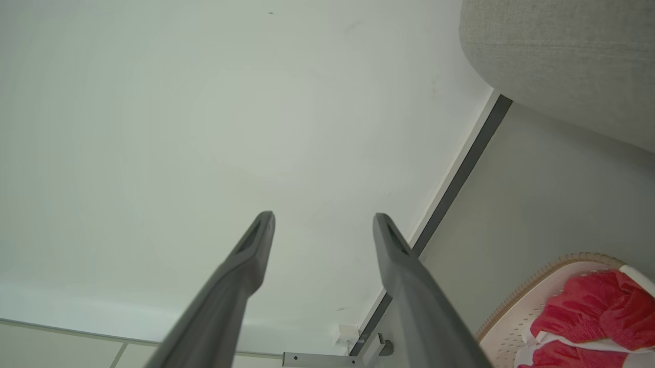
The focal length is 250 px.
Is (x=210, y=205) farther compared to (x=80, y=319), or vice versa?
(x=80, y=319)

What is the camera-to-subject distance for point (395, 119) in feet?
1.998

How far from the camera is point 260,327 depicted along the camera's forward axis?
3.421ft

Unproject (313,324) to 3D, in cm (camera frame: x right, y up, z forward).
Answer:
(-6.2, -50.7, 104.5)

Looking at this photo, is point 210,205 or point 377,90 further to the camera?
point 210,205

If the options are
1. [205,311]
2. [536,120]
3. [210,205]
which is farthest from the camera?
[210,205]

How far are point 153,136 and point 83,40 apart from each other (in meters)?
0.221

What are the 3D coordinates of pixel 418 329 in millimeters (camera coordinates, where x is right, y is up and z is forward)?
(24, -33, 65)

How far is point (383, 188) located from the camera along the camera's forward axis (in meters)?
0.712

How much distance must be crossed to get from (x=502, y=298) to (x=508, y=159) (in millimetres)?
324

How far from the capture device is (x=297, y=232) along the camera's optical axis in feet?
2.554

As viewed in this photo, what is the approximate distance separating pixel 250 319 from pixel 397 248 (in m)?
1.079

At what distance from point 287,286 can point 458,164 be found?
69.0 cm

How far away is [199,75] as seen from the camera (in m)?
0.531

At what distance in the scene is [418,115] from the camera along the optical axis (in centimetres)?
60.7

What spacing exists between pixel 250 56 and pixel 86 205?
2.061 ft

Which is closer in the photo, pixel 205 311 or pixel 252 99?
pixel 205 311

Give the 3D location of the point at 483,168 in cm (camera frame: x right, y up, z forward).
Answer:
(41.5, 9.3, 66.0)

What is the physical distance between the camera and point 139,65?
509 millimetres

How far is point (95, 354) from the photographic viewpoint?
83.1 cm

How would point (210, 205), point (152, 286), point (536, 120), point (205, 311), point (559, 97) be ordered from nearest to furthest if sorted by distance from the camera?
point (205, 311), point (559, 97), point (536, 120), point (210, 205), point (152, 286)

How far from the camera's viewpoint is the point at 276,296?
3.080 ft

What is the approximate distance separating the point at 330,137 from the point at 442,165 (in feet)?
1.045
